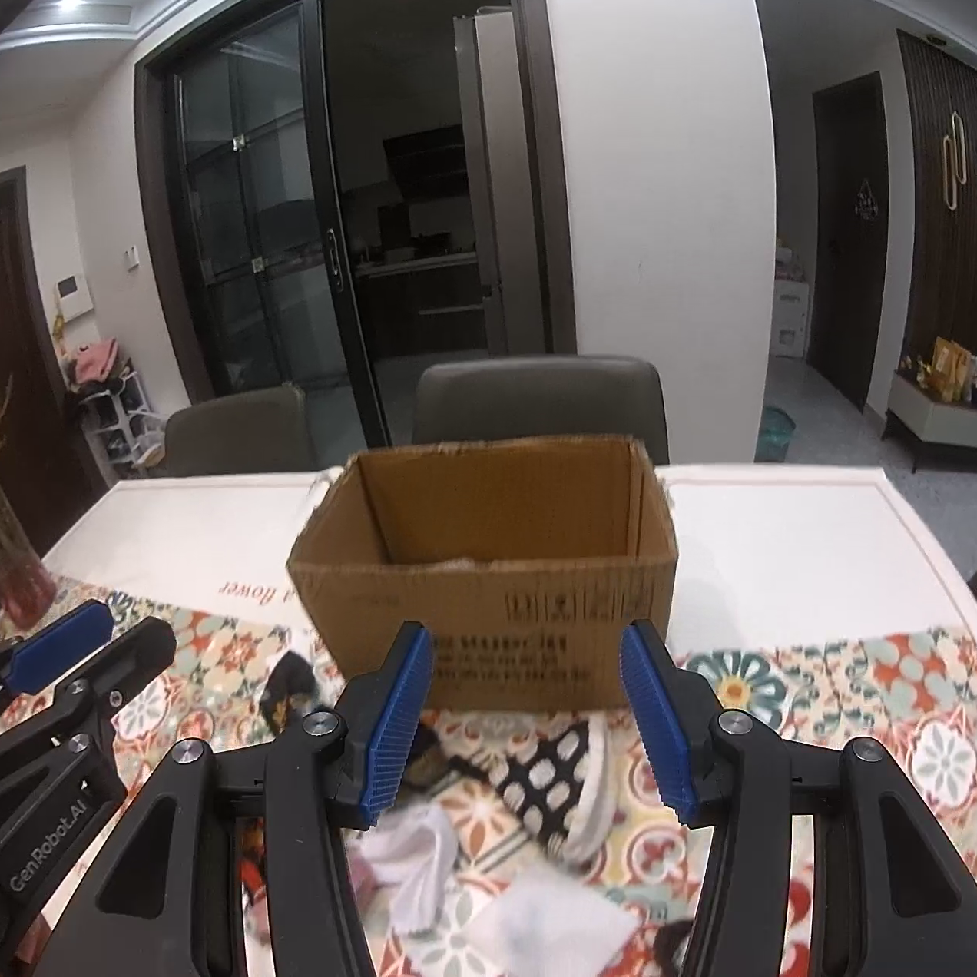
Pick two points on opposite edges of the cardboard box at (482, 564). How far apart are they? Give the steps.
True span ≈ 20.0 cm
Opposite edges: (478, 443), (487, 709)
Span in the image = √((487 − 478)² + (709 − 443)²) = 266 px
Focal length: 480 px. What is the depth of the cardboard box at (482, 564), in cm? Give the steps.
Depth = focal length × true span ÷ span in the image = 480 × 20.0 ÷ 266 = 36.1 cm
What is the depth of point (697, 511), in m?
0.514
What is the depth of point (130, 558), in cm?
53.6
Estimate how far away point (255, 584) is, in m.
0.475
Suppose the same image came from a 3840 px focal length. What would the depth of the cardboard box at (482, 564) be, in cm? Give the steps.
Depth = focal length × true span ÷ span in the image = 3840 × 20.0 ÷ 266 = 288.7 cm
